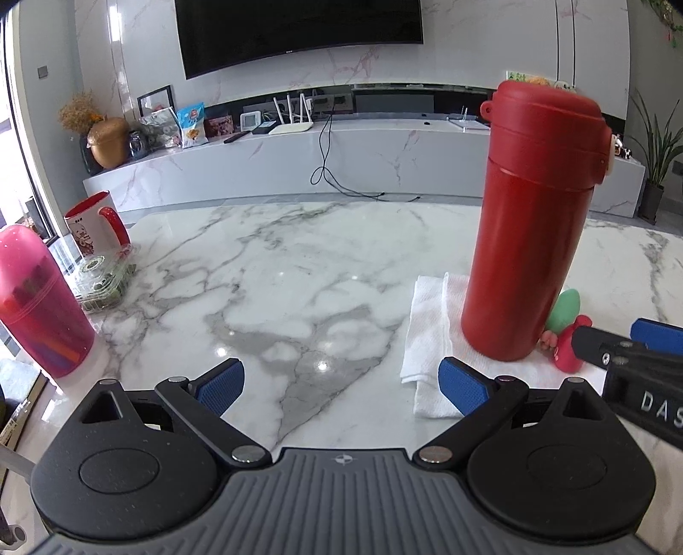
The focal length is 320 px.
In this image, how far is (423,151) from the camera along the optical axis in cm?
126.5

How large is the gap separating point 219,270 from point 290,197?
1232 mm

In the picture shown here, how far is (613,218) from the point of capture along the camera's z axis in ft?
3.86

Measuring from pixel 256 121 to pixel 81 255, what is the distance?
4.688 ft

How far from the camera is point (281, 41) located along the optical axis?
116.5cm

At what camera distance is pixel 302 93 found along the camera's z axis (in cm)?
140.1

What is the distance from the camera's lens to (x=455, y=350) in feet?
0.71

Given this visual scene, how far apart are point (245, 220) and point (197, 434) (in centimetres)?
39.6

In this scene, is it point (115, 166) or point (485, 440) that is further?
point (115, 166)

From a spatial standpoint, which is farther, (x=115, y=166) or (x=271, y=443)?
(x=115, y=166)

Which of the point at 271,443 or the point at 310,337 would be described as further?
the point at 310,337

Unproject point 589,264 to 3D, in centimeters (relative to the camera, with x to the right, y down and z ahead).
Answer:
(28.5, -2.5, 28.7)

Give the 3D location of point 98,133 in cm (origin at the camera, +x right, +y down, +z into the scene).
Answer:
(-156.1, -96.7, 140.7)

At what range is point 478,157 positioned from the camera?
1224 millimetres

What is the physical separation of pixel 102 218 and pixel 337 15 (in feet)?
4.49

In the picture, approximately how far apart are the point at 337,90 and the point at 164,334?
1.52 metres

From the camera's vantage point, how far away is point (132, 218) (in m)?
1.66

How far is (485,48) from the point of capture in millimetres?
1085

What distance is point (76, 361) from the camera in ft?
0.76

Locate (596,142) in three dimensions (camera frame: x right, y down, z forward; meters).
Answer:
(0.120, -0.067, 0.103)

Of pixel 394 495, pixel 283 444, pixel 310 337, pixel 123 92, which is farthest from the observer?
pixel 123 92

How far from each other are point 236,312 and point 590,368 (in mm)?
301

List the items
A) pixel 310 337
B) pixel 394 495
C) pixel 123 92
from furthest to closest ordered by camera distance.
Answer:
pixel 123 92, pixel 310 337, pixel 394 495
